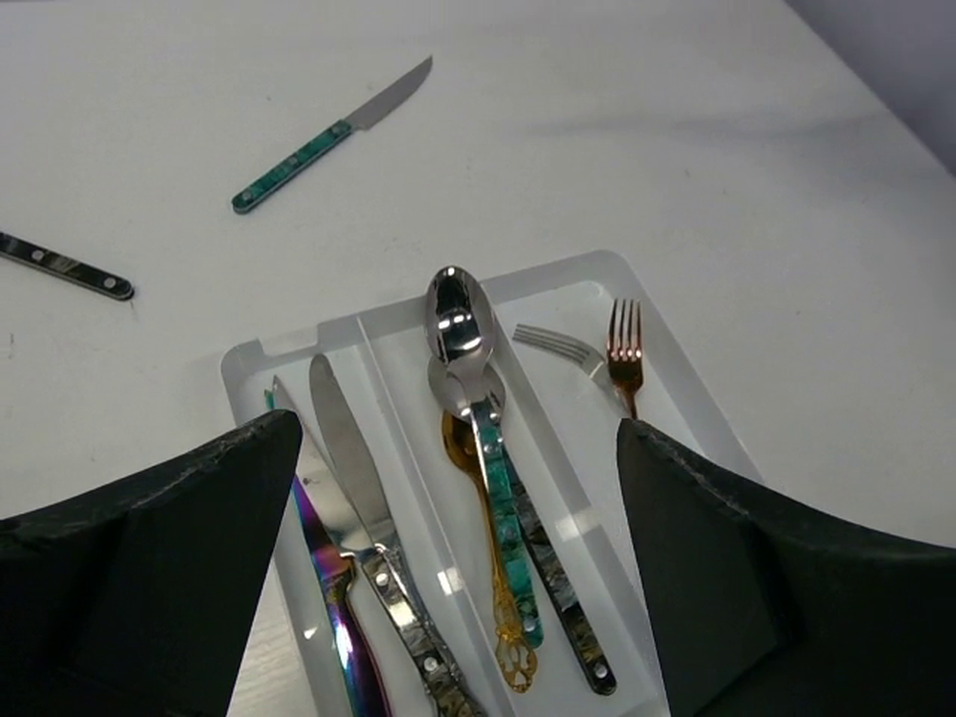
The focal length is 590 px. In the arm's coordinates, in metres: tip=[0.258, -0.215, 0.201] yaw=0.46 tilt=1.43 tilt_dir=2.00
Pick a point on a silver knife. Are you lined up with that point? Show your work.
Silver knife: at (356, 541)
Going straight down, the gripper lands at: (396, 572)
Gap right in the image: about -0.022 m
Gap up in the image: about 0.015 m
Image right, in the arm's axes = (cos(yaw), sin(yaw)) = (cos(0.46), sin(0.46)) = (0.896, 0.444)
Image up, in the arm's axes = (-sin(yaw), cos(yaw)) = (-0.444, 0.896)
Move = gap right * image right + gap up * image up = -0.022 * (0.896, 0.444) + 0.015 * (-0.444, 0.896) = (-0.026, 0.004) m
Goal = tip + move = (0.258, -0.215) + (-0.026, 0.004) = (0.232, -0.211) m
Distance to move = sqrt((-0.026)^2 + 0.004^2) = 0.026 m
Lined up (within 0.02 m)? 0.026 >= 0.02, so no
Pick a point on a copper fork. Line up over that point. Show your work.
Copper fork: at (625, 369)
Going straight down, the gripper lands at: (396, 572)
Gap right in the image: about 0.131 m
Gap up in the image: about 0.126 m
Image right, in the arm's axes = (cos(yaw), sin(yaw)) = (cos(0.46), sin(0.46)) = (0.896, 0.444)
Image up, in the arm's axes = (-sin(yaw), cos(yaw)) = (-0.444, 0.896)
Move = gap right * image right + gap up * image up = 0.131 * (0.896, 0.444) + 0.126 * (-0.444, 0.896) = (0.061, 0.171) m
Goal = tip + move = (0.258, -0.215) + (0.061, 0.171) = (0.319, -0.044) m
Distance to move = sqrt(0.061^2 + 0.171^2) = 0.182 m
Lined up already (within 0.02 m)? 0.182 >= 0.02, so no
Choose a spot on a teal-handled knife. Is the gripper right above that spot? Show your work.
Teal-handled knife: at (404, 88)
Going straight down, the gripper lands at: (396, 572)
Gap right in the image: about -0.026 m
Gap up in the image: about 0.386 m
Image right, in the arm's axes = (cos(yaw), sin(yaw)) = (cos(0.46), sin(0.46)) = (0.896, 0.444)
Image up, in the arm's axes = (-sin(yaw), cos(yaw)) = (-0.444, 0.896)
Move = gap right * image right + gap up * image up = -0.026 * (0.896, 0.444) + 0.386 * (-0.444, 0.896) = (-0.195, 0.334) m
Goal = tip + move = (0.258, -0.215) + (-0.195, 0.334) = (0.063, 0.119) m
Distance to move = sqrt((-0.195)^2 + 0.334^2) = 0.387 m
Lined up (within 0.02 m)? 0.387 >= 0.02, so no
